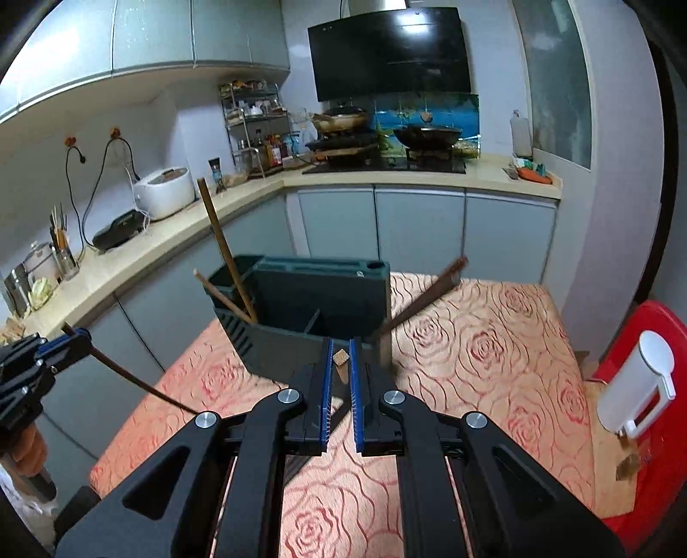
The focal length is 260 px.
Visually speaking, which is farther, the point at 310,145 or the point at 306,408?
the point at 310,145

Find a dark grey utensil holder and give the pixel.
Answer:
[301, 301]

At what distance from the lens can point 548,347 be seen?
1.020ft

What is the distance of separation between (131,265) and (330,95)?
1297 millimetres

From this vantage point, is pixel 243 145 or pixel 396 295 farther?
pixel 243 145

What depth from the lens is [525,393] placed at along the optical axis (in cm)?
26.4

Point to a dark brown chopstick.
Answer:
[130,378]

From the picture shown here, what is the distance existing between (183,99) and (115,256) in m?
0.826

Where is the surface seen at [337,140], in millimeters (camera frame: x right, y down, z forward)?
(-19, -654, 1101)

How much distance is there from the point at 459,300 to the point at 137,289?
2.697 ft

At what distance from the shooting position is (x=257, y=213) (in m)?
1.052

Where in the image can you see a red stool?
(653, 451)

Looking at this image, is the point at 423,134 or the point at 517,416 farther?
the point at 423,134

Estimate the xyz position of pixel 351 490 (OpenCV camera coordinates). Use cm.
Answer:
(1.1, 21.8, 21.2)

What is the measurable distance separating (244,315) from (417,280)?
1.152 feet

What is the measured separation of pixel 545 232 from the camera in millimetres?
782

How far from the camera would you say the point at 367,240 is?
115.4 cm

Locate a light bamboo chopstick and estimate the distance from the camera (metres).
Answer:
(341, 365), 0.117 metres

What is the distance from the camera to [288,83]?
4.368 ft

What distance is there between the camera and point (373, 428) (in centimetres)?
6.9

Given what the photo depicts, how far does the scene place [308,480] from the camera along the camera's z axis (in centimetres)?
22.6

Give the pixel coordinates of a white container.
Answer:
(636,386)
